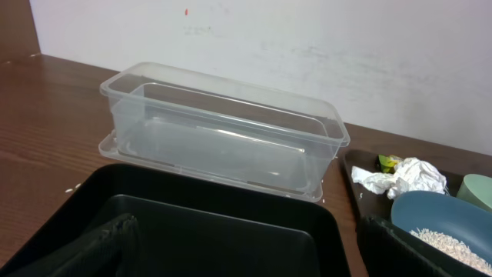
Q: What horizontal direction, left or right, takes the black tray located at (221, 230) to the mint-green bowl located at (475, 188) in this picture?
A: Right.
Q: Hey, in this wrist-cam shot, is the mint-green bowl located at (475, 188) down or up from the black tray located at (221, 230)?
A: Up.
